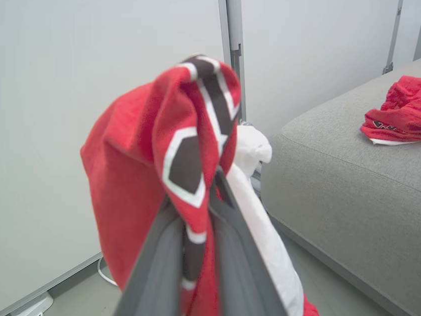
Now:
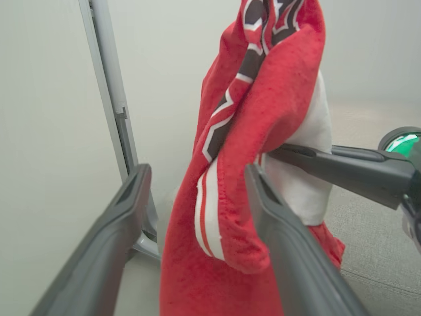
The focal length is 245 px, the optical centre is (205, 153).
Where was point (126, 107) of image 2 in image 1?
[241, 44]
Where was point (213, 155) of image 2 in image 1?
moved
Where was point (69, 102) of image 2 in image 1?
[195, 36]
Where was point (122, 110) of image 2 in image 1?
[238, 47]
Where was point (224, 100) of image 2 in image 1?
moved
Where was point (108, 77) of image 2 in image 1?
[229, 11]
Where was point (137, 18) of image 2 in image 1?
out of view
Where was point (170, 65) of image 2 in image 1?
out of view
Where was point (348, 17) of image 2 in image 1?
out of view
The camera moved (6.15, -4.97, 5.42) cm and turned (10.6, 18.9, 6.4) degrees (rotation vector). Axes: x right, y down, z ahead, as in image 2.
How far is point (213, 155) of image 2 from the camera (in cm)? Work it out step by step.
Same point in image 1: it moved, so can't triangulate
Estimated depth ≈ 12.7 cm
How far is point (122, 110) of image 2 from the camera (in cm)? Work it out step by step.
Same point in image 1: (238, 47)
Lens distortion: small
Without the rotation = (238, 47) rotated by (-10.6, -18.9, -6.4) degrees = (148, 98)
Shift in x = 148 − 122 = 26 px
Pixels from centre = 148 − 205 = -57 px
Depth = (focal length × move right − pixels from centre × move ahead) ÷ shift = (245 × 6.15 − (-57) × 5.42) ÷ 26 = (1506.75 − (-308.94)) ÷ 26 = 1815.69 ÷ 26 = 69.8 cm
